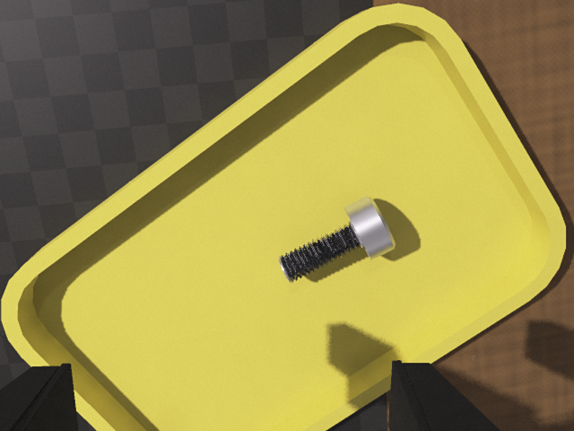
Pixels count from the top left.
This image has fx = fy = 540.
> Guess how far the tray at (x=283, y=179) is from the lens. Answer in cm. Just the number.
21.1
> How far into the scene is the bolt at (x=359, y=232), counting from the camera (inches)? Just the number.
7.7
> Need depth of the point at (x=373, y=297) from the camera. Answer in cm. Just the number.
22.8
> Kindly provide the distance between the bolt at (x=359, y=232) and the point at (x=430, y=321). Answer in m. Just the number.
0.065
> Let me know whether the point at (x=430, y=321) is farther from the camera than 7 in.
yes
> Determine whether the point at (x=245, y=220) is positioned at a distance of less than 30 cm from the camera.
yes
